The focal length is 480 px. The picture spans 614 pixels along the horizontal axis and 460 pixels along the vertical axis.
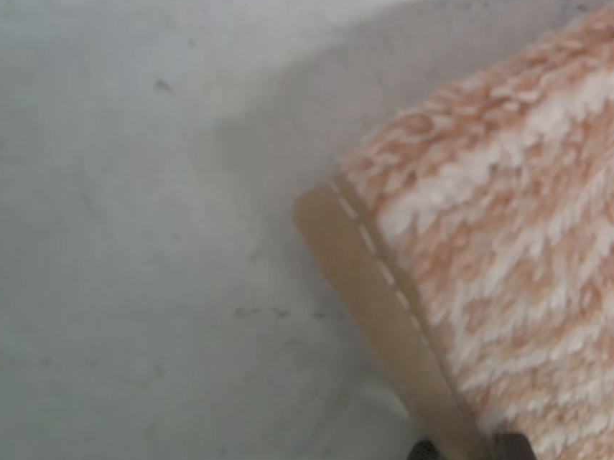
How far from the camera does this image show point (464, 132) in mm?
64

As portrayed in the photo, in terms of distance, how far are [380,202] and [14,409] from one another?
0.170ft

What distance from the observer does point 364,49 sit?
0.219 feet

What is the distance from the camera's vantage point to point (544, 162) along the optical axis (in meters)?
0.065

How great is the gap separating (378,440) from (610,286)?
50 millimetres

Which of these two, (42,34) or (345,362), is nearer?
(42,34)

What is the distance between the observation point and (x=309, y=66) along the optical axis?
67 mm

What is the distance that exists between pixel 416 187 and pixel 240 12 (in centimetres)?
3.1

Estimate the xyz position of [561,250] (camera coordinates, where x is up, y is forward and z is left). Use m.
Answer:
(-0.003, 0.070, -0.040)

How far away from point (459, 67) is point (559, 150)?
0.064 ft

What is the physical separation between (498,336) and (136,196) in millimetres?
55

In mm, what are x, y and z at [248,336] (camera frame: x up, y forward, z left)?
(-15, 79, 7)

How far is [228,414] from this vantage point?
8.3 cm

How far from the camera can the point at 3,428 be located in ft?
0.249

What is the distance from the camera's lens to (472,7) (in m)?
0.067

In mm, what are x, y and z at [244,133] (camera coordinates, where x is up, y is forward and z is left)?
(12, 68, 8)

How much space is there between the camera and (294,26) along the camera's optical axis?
0.065 m

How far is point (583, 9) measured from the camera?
69 mm

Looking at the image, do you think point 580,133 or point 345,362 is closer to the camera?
point 580,133
